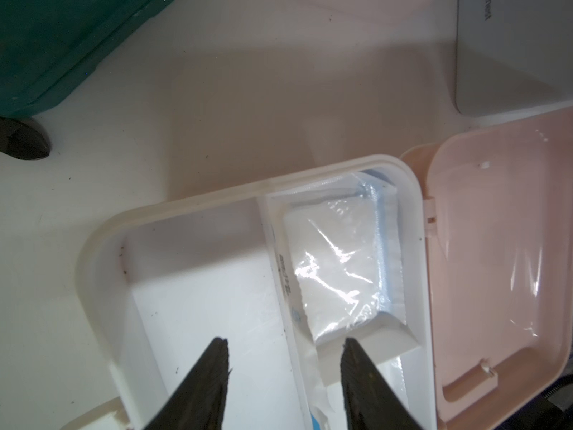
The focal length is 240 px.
camera proximity the gauze packet at pixel (337, 260) vs the cutters at pixel (13, 137):
The gauze packet.
depth of the surface at (392, 171):
11.5 centimeters.
the pink lid at pixel (501, 242) camera distance:
17.7 centimeters.
depth difference (the surface at (385, 16) farther than the surface at (361, 207)):
9.1 centimeters.
